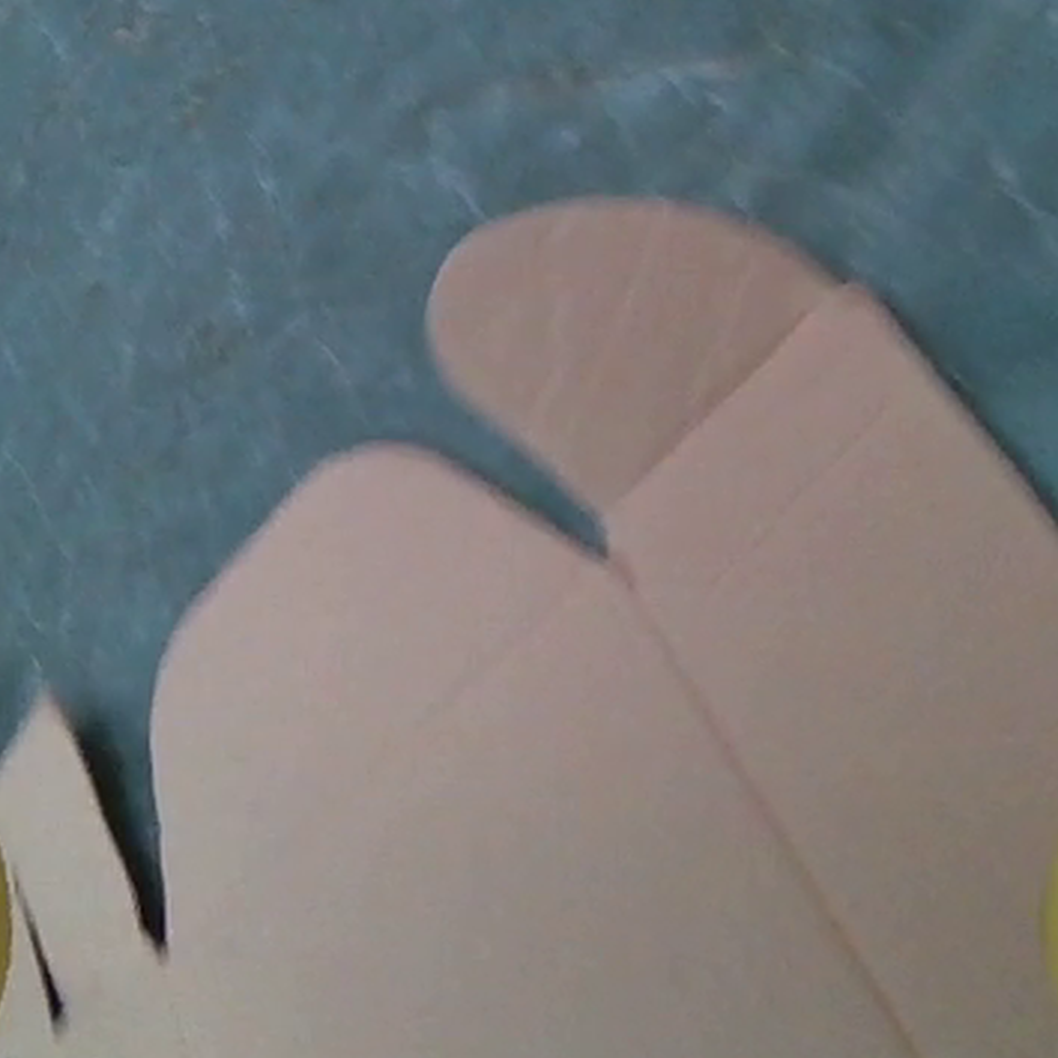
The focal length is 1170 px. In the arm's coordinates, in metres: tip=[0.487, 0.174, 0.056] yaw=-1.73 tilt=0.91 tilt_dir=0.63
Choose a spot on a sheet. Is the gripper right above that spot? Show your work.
Sheet: at (748, 769)
Where the gripper would land: (747, 810)
Error right in the image ~ 0.000 m
Error up in the image ~ 0.004 m
Image right, in the arm's axes = (cos(yaw), sin(yaw)) = (cos(-1.73), sin(-1.73)) = (-0.159, -0.987)
Image up, in the arm's axes = (-sin(yaw), cos(yaw)) = (0.987, -0.159)
Move = error right * image right + error up * image up = 0.000 * (-0.159, -0.987) + 0.004 * (0.987, -0.159) = (0.004, -0.001) m
Target = tip + move = (0.487, 0.174) + (0.004, -0.001) = (0.491, 0.173) m
Distance to move = sqrt(0.004**2 + (-0.001)**2) = 0.004 m
Lined up (within 0.02 m)? 0.004 < 0.02, so yes
